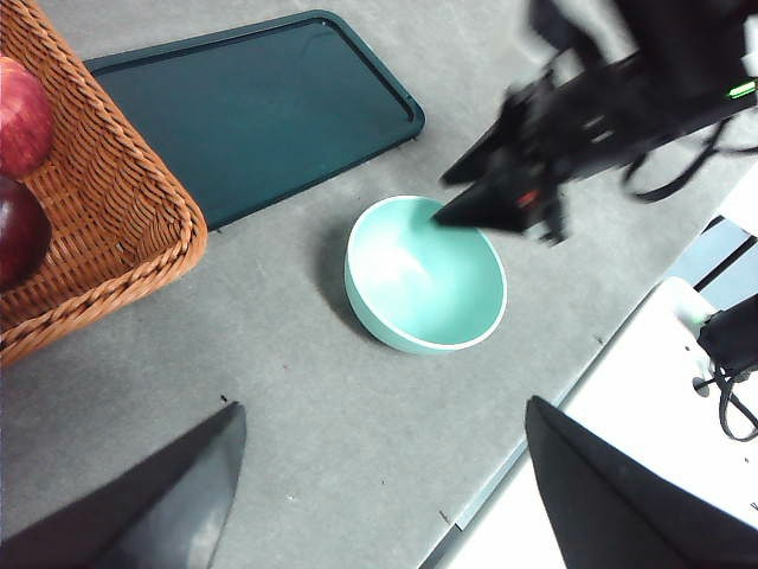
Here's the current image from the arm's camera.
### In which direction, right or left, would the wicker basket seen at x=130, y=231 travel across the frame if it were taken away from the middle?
Left

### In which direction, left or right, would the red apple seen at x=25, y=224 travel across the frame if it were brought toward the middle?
Right

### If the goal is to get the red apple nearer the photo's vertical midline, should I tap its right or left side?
Left

